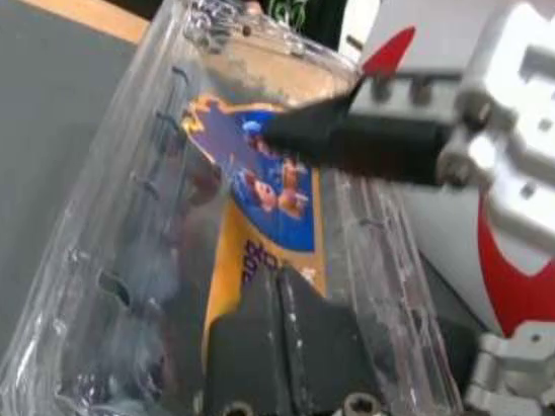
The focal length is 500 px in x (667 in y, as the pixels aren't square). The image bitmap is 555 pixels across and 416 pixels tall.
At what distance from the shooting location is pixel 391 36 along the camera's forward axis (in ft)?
1.308

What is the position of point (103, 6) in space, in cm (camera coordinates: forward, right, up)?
(45.7, -16.2, 14.0)

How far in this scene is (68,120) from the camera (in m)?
0.237

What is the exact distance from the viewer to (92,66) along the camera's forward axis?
0.316 metres

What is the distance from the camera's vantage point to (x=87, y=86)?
0.933ft

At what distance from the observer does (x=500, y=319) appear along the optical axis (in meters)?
0.288

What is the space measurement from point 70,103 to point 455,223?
0.231 meters

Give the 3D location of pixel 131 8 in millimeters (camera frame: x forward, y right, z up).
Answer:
(490, -146, 148)

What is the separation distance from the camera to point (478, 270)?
30.0 cm

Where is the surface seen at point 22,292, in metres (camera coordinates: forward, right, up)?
(0.138, -0.075, -0.019)

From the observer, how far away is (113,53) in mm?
361

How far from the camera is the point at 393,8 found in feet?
1.330

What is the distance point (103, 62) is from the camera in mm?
334
